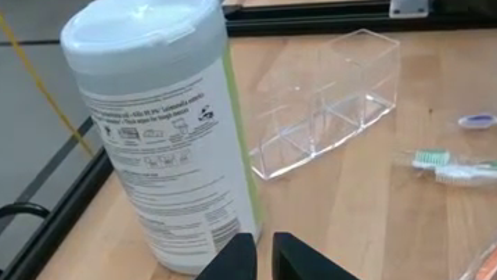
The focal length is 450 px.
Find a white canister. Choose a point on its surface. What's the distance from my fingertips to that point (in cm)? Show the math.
Where the fingertips would meet: at (258, 248), depth ≈ 11.0 cm
White canister: at (158, 124), depth ≈ 28.0 cm
Forward = object depth - fingertip depth = 28.0 - 11.0 = 17.0 cm
Right of the fingertips ≈ -4.7 cm
Down from the fingertips ≈ -4.7 cm
Straight-line distance = √(forward² + right² + down²) = √(17.0² + (-4.7)² + (-4.7)²) = 18.3 cm
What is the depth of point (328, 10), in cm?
69.2
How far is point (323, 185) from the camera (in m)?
0.435
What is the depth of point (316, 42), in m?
0.654
